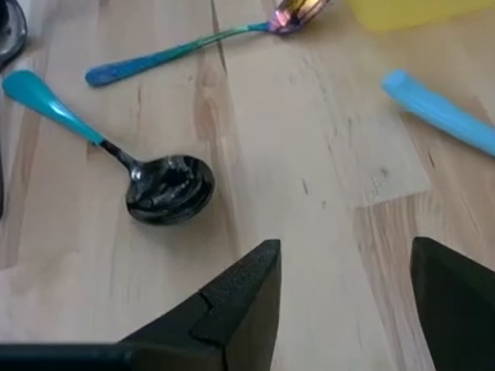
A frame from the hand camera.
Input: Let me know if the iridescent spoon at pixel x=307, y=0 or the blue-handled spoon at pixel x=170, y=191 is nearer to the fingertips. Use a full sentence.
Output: The jaws are nearer to one of the iridescent spoon at pixel x=307, y=0 and the blue-handled spoon at pixel x=170, y=191, namely the blue-handled spoon.
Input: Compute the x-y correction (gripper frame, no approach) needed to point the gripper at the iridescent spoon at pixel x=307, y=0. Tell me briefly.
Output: Move 1.2 cm left and 7.4 cm up.
